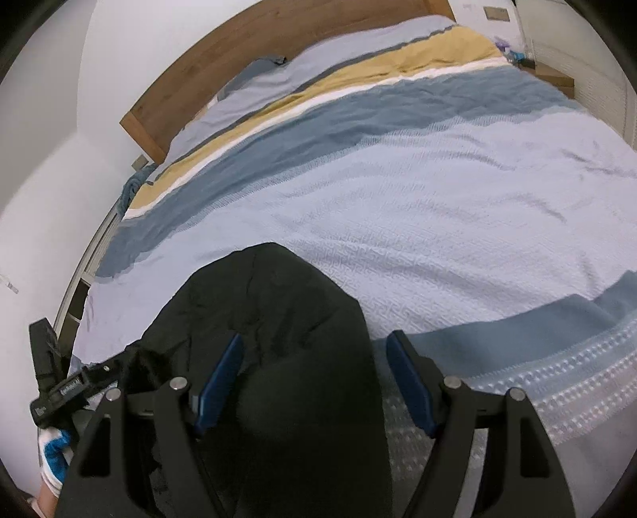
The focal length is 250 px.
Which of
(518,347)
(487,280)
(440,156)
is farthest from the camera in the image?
(440,156)

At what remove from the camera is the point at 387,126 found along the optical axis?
0.333 meters

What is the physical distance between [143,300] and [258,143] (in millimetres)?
449

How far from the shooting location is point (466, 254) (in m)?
0.170

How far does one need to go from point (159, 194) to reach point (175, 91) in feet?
2.065

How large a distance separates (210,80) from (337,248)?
1.197m

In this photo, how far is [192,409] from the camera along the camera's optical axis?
6.2 centimetres

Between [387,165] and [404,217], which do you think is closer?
[404,217]

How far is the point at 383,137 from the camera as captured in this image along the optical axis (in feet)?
1.043

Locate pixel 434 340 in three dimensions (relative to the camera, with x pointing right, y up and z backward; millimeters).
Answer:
(83, -50, -150)

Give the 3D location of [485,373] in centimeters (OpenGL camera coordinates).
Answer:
(11.0, -6.8, -11.9)

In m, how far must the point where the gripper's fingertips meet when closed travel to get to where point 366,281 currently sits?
0.092

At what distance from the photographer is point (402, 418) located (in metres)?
0.132

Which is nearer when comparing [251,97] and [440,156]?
[440,156]

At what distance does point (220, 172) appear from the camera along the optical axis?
549mm

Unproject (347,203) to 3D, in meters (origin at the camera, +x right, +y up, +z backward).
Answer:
(0.036, 0.074, -0.272)

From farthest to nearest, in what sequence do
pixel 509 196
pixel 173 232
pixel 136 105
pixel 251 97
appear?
pixel 136 105
pixel 251 97
pixel 173 232
pixel 509 196

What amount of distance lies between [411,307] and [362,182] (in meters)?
0.172

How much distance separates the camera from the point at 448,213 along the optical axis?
19.9cm

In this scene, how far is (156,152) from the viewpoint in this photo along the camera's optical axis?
1.149m

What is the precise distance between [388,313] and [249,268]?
0.424 ft

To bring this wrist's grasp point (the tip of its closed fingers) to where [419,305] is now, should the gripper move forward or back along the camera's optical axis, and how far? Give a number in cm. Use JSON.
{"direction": "forward", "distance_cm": 4.2}

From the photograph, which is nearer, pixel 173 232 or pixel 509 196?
pixel 509 196

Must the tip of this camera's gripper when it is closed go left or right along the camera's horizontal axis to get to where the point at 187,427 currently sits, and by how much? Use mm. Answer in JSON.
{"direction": "left", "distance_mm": 39}

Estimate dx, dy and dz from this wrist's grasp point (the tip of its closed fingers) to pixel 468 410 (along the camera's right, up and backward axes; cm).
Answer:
(4.7, -0.8, 7.4)

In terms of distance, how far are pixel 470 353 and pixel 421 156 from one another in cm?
23.6

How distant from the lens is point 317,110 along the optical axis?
1.668ft
